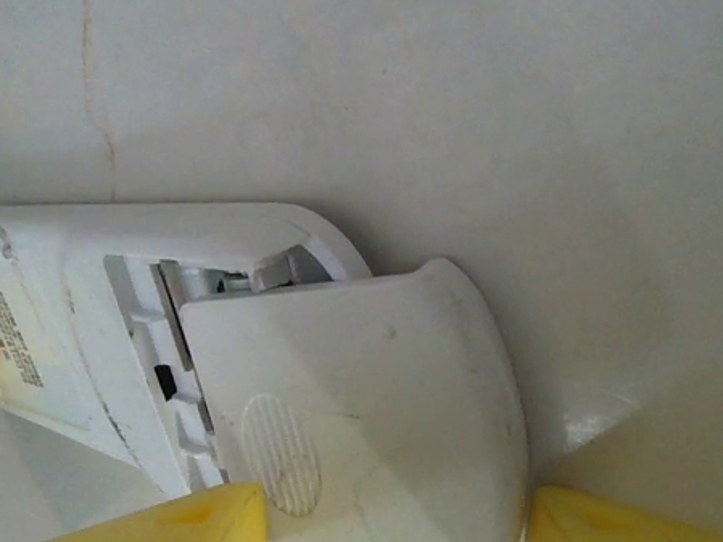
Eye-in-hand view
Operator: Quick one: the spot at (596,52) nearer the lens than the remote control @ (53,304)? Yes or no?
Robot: yes
